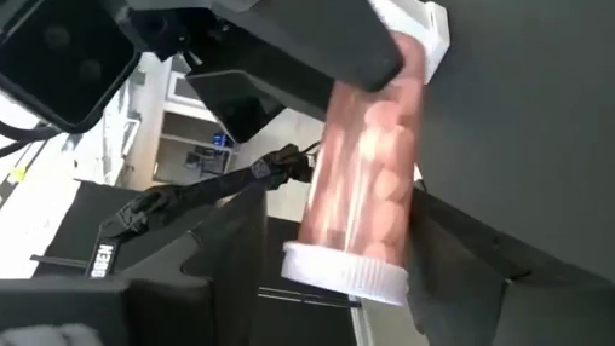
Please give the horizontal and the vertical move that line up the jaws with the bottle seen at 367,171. right by 0.6 cm; up by 1.8 cm
